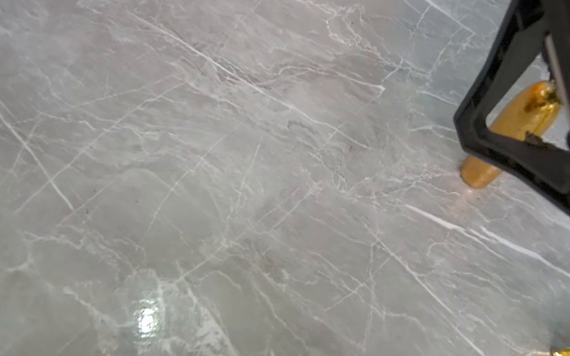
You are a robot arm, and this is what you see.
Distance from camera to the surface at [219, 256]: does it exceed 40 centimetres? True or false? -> false
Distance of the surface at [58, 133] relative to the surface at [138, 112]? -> 4 centimetres
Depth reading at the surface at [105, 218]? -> 21 centimetres
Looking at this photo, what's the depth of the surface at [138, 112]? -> 23 centimetres
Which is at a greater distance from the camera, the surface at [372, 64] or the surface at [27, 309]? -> the surface at [372, 64]
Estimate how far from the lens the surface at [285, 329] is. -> 19 centimetres
